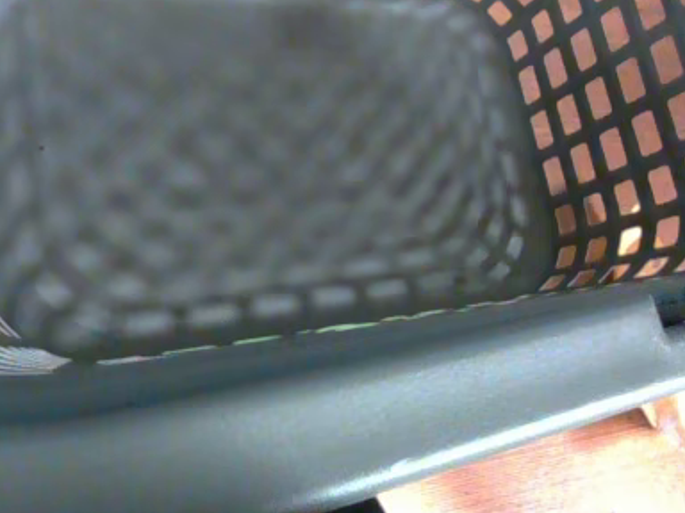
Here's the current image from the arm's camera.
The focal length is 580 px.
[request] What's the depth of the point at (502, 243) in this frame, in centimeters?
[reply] About 40.2cm
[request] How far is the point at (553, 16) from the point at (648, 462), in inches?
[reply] About 13.4in
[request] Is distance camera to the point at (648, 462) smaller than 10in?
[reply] No
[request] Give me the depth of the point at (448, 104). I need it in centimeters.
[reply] About 41.2cm
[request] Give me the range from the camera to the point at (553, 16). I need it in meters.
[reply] About 0.396m
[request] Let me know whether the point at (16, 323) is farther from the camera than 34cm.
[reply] No
